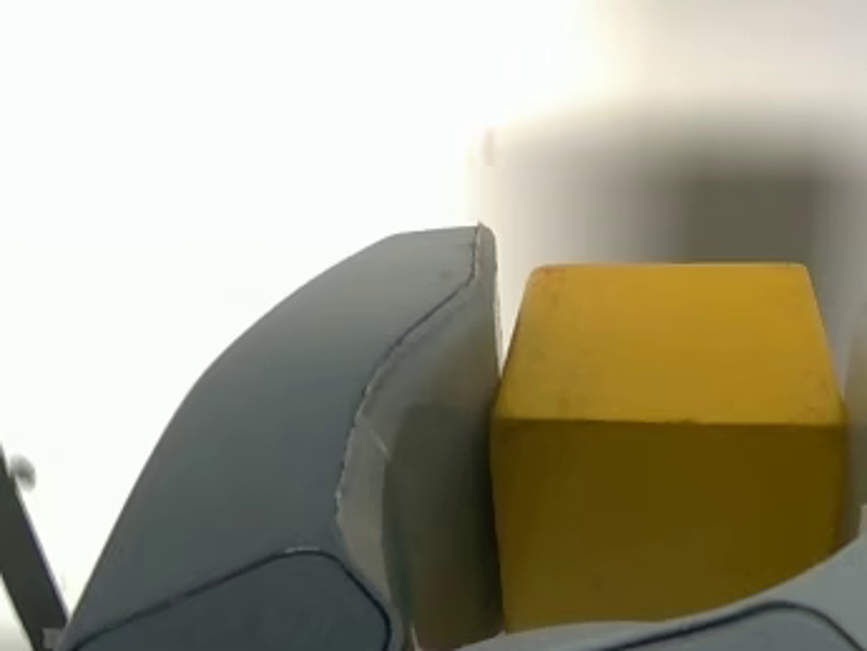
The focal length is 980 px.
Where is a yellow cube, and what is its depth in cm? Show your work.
Location: (669, 421)
Opposite edges: (490, 451), (843, 425)
Span in the image = sqrt((843 - 490)**2 + (451 - 425)**2) = 354 px
True span ~ 3.8 cm
Depth = focal length * true span / span in the image = 980 * 3.8 / 354 = 10.5 cm
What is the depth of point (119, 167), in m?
0.25
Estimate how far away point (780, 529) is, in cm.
11.0
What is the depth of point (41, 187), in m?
0.26
